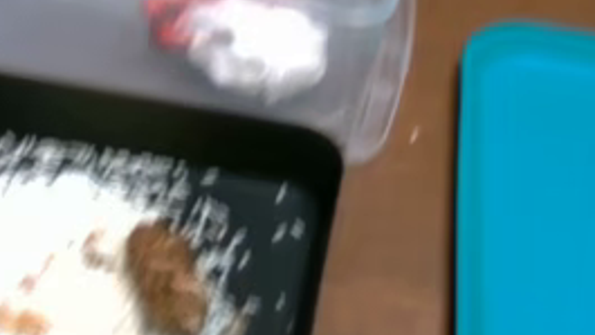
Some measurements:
Is the spot at x=167, y=315 more distant from the camera than 6 in? Write 1 for yes and 0 for no.
Answer:
1
What's the range from the camera to the spot at x=254, y=95?
Answer:
About 16.9 in.
How far is the spot at x=486, y=82 from me, looking through this camera?
Answer:
About 18.7 in.
Need depth of the spot at x=349, y=304 from the camera.
Answer:
About 14.1 in.
How much distance separates the camera from the spot at x=59, y=52?
Answer:
About 17.1 in.
What's the depth of the spot at x=344, y=214 in this frame?
Answer:
About 15.7 in.
How far from the camera would you say the spot at x=84, y=100 is?
Answer:
About 15.7 in.
